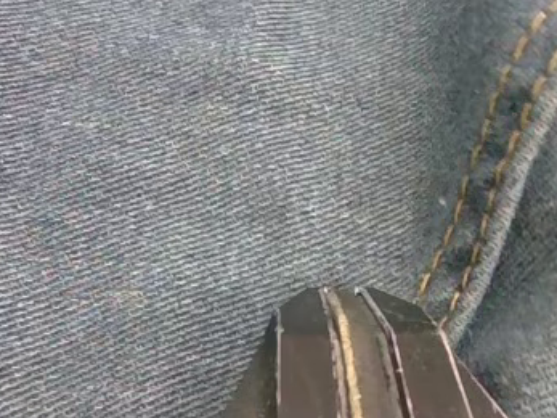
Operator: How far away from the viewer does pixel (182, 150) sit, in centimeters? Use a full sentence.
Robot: The depth of pixel (182, 150) is 10.6 cm.
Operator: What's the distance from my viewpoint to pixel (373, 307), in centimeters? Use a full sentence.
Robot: The depth of pixel (373, 307) is 7.6 cm.
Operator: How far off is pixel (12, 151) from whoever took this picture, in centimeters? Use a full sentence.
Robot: From the viewpoint of this photo, pixel (12, 151) is 10.3 cm away.
